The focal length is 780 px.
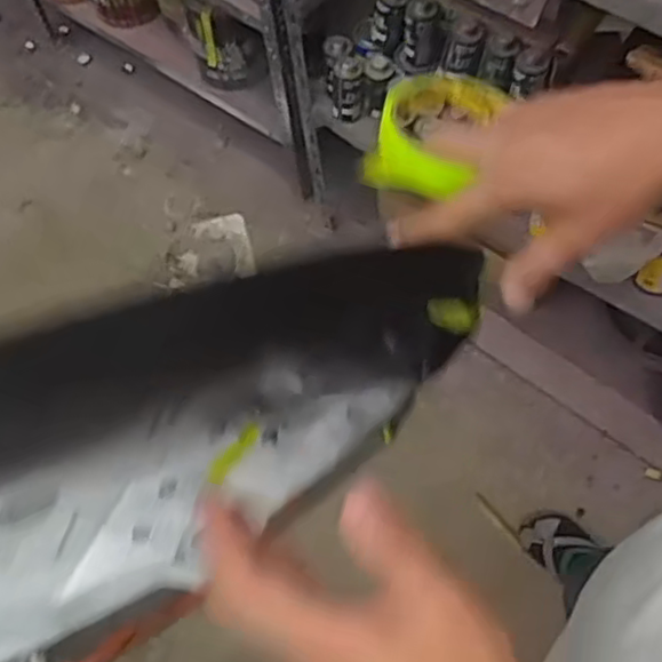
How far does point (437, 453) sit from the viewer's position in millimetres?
1572

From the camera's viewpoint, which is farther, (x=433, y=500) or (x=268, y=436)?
(x=433, y=500)

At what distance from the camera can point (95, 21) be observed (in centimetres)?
188.0

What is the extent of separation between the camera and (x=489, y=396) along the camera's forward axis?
1.620m

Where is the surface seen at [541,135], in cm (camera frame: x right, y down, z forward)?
(11.0, -10.3, 40.4)

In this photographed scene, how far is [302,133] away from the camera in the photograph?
1558mm

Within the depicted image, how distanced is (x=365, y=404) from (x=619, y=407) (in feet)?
3.690

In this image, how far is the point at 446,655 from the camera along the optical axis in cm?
32.1

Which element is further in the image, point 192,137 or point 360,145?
point 192,137

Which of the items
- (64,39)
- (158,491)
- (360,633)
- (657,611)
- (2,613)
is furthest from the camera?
(64,39)

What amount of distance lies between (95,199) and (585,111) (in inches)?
62.56

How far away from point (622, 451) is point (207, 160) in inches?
45.75

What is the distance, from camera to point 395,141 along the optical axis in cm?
45.1

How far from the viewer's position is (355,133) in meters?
1.472

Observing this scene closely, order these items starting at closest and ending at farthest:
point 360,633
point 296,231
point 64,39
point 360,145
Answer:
1. point 360,633
2. point 360,145
3. point 296,231
4. point 64,39

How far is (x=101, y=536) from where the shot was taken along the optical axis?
1.925ft

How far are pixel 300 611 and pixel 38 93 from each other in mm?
2046

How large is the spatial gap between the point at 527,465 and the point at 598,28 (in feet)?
2.731

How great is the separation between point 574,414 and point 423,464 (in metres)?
0.330

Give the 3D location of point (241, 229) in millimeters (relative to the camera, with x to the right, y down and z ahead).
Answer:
(-207, -239, 1853)

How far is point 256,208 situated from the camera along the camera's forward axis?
73.74 inches

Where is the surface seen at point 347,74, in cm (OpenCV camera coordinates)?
(2.9, -44.7, 136.4)

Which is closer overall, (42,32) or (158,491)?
(158,491)
